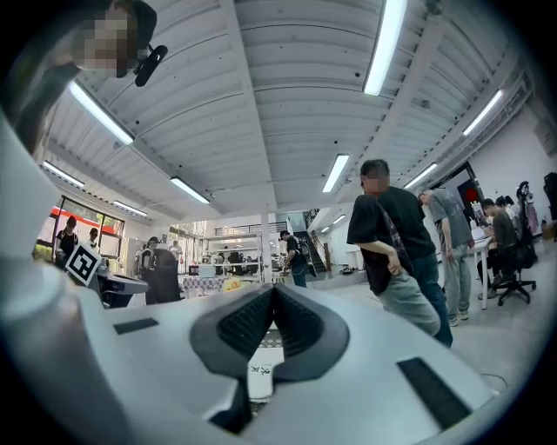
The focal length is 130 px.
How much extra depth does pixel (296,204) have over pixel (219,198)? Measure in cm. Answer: ~69 cm
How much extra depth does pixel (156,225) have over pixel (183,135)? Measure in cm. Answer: ~259 cm
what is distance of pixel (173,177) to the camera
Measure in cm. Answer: ~198 cm
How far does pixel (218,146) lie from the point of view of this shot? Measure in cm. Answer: ~194 cm
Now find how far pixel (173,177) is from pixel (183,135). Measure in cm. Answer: ~81 cm
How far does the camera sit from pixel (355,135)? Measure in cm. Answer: ~183 cm
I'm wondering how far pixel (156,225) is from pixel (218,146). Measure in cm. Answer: ~468 cm
